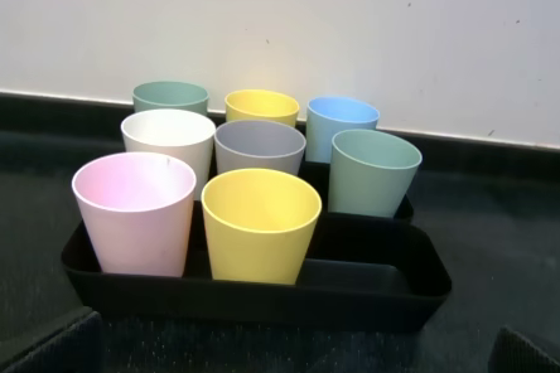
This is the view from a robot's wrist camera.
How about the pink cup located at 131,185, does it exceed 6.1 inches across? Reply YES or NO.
NO.
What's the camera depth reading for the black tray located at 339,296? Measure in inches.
~10.1 inches.
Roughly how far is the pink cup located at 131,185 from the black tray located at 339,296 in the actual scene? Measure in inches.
~6.3 inches.
